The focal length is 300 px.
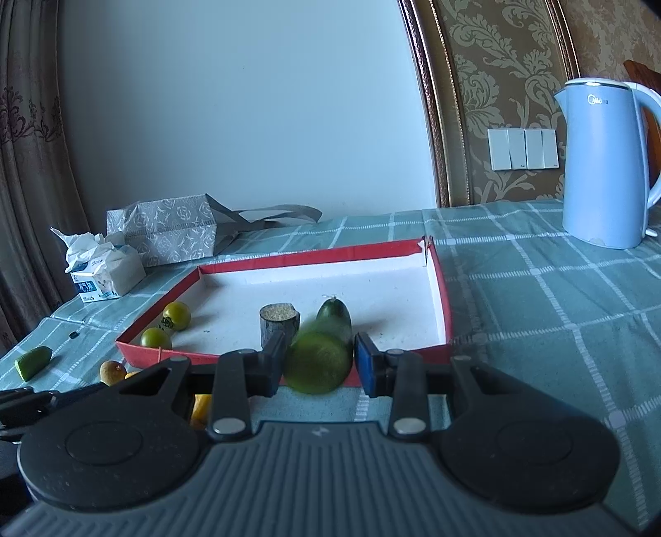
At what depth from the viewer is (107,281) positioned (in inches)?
17.75

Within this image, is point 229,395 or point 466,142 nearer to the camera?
point 229,395

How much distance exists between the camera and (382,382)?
9.2 centimetres

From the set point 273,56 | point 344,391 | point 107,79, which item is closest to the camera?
point 344,391

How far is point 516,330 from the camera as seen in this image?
0.712ft

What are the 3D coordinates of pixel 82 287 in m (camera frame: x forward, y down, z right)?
(0.467, 0.048, -0.458)

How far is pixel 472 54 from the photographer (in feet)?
1.548

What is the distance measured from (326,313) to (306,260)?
0.150 meters

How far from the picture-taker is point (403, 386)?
0.241 feet

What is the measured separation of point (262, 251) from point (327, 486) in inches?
19.43

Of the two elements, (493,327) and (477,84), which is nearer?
(493,327)

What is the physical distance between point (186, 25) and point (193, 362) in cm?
91.8

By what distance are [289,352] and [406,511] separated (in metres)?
0.092

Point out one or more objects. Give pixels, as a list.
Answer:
- blue kettle (603,165)

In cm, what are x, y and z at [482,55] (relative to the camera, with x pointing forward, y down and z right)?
(46.6, -43.1, 34.0)

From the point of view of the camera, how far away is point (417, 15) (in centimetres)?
45.3

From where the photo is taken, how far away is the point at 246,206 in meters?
0.825

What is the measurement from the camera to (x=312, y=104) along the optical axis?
67.5 centimetres
